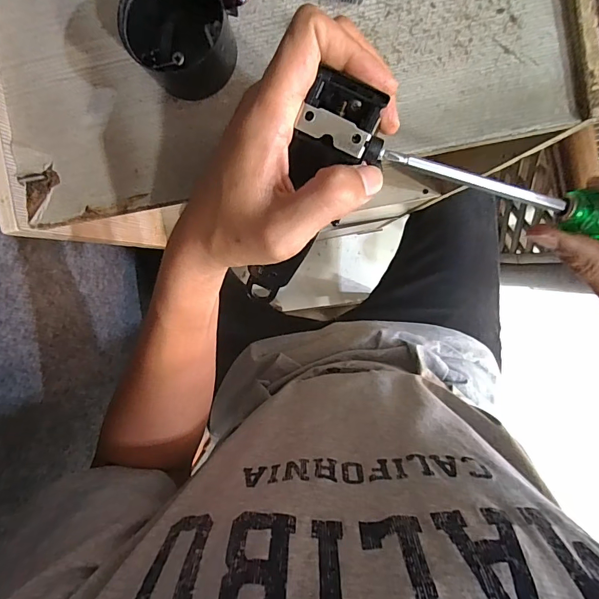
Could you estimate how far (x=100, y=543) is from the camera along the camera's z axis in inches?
10.59

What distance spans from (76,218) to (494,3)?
1.013ft

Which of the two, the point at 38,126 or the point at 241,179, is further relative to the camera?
the point at 38,126

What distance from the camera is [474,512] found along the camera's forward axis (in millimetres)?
254

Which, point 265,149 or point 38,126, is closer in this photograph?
point 265,149

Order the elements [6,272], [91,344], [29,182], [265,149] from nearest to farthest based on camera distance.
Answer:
1. [265,149]
2. [29,182]
3. [6,272]
4. [91,344]

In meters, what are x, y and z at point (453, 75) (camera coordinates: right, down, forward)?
(0.097, -0.143, 0.256)

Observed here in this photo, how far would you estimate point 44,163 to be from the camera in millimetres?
273

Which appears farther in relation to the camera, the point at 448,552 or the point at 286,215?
the point at 448,552

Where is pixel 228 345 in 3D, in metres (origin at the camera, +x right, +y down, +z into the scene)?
(-0.102, 0.064, 0.571)

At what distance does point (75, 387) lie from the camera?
0.49 m

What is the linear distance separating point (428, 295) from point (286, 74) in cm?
47.1

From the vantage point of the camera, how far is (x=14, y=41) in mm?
264

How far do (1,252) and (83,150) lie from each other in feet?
0.71

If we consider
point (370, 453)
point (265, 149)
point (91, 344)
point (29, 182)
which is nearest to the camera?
point (265, 149)

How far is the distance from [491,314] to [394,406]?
1.075ft

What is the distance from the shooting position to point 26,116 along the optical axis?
0.27 m

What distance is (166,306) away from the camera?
25.9 cm

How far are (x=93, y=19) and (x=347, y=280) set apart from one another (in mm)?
941

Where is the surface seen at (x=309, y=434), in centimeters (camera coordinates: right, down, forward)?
(0.7, 11.7, 36.0)

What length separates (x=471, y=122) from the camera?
258mm

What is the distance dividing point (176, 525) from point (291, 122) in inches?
10.27

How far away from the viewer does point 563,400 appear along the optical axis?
1.795 feet
